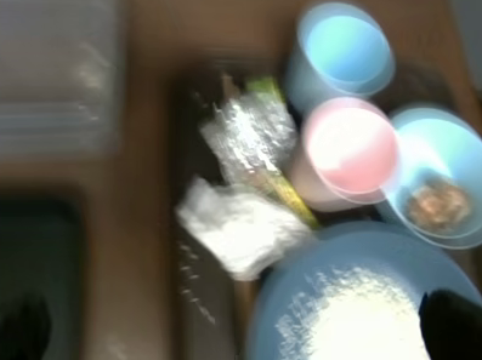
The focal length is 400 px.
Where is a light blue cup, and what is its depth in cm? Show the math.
Position in the image: (340, 67)
Endpoints: (289, 65), (385, 38)
Size in pixels = √((385 − 289)² + (65 − 38)²) = 100 px
True size ≈ 8.3 cm
Depth = focal length × true size / size in pixels = 400 × 8.3 / 100 = 33.2 cm
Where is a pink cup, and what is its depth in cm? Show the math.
Position in the image: (344, 172)
Endpoints: (302, 143), (397, 173)
Size in pixels = √((397 − 302)² + (173 − 143)²) = 100 px
True size ≈ 7.5 cm
Depth = focal length × true size / size in pixels = 400 × 7.5 / 100 = 30.0 cm
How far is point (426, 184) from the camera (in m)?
0.37
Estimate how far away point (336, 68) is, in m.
0.37
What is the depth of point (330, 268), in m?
0.35
